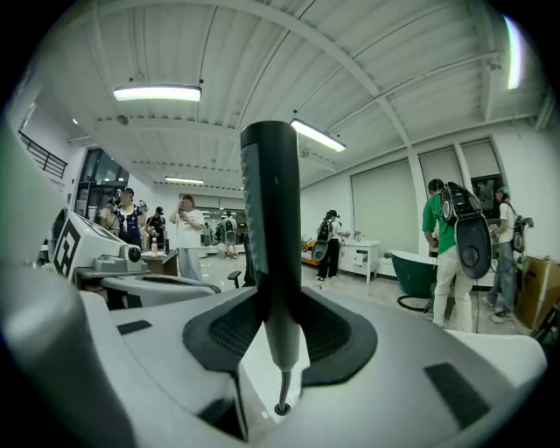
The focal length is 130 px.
Say how much deeper pixel [344, 206] sits than pixel [325, 143]. Give it in cm. A rough figure will do. Say it as you would aloud.

One hundred forty-three centimetres

Compute the depth of pixel [229, 261] in camera coordinates. Give it in cm. A rough figure will do. Say it as you would aloud.

Four hundred forty-three centimetres

I'd like the distance from the camera to pixel [321, 195]. Give it in cm. A rough figure will do. Say it as you would aloud.

Four hundred twenty-two centimetres

In terms of distance from the camera, does pixel [227, 150] exceed pixel [322, 180]? (Y/N)

N

Work out how far pixel [351, 263] is from the camera's viewpoint. Give it in cm. A rough figure will do. Say it as you would aloud.

Two hundred sixty-four centimetres

